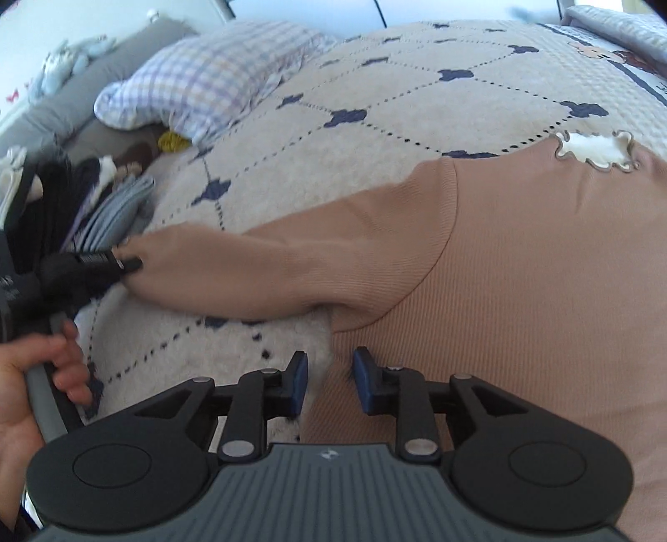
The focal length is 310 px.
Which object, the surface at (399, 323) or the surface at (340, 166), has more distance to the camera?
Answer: the surface at (340, 166)
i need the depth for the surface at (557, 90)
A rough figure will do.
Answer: approximately 10 in
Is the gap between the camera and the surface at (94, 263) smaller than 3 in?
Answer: no
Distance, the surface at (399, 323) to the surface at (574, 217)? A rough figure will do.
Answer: approximately 5 in
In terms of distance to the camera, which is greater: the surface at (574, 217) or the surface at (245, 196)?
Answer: the surface at (245, 196)
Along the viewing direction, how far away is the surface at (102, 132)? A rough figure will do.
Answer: approximately 22 in
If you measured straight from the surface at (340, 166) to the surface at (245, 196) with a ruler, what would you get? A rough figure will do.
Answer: approximately 4 in
